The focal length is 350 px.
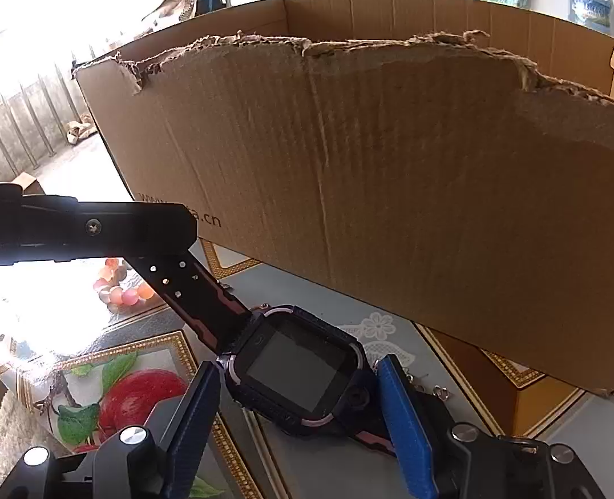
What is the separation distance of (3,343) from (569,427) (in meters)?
0.313

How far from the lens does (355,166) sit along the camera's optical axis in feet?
0.342

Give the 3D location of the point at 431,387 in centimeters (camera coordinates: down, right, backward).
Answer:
(5.2, 4.8, -12.1)

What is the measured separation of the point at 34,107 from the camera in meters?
1.700

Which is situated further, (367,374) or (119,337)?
(119,337)

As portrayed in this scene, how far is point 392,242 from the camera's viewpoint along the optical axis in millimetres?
118

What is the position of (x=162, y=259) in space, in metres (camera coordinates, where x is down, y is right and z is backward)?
(0.003, -0.052, -0.119)

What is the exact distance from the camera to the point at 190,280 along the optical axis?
12.4 cm

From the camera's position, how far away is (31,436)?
0.117 metres

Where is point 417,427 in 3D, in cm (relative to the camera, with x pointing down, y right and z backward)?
(4.3, 2.8, -7.5)

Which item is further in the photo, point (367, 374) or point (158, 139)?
point (158, 139)

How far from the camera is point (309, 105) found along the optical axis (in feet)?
0.316

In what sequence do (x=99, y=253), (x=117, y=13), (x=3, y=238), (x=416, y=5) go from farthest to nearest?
(x=117, y=13)
(x=416, y=5)
(x=99, y=253)
(x=3, y=238)

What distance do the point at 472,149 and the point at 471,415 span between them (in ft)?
0.306

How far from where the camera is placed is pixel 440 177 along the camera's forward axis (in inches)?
3.55

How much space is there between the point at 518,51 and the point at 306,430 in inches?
11.41

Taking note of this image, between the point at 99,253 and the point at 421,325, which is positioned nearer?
the point at 99,253

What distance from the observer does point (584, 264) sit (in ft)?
0.252

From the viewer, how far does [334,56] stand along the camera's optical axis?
81 millimetres

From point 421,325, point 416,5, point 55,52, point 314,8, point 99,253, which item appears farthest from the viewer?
point 55,52

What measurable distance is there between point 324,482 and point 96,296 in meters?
0.164

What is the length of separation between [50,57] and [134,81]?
2609 millimetres

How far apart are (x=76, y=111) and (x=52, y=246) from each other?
267.6cm
